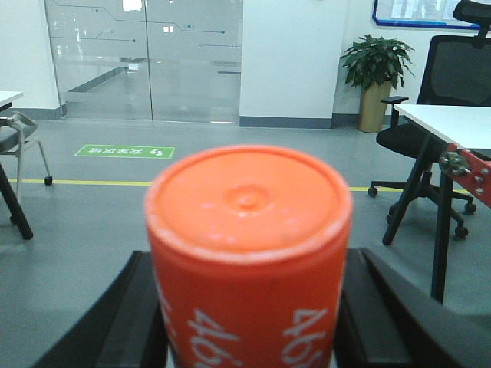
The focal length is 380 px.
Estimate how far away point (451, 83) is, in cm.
238.4
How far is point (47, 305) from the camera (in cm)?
152.9
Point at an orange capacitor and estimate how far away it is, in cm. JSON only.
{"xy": [247, 231], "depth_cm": 7.3}
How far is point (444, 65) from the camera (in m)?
2.419
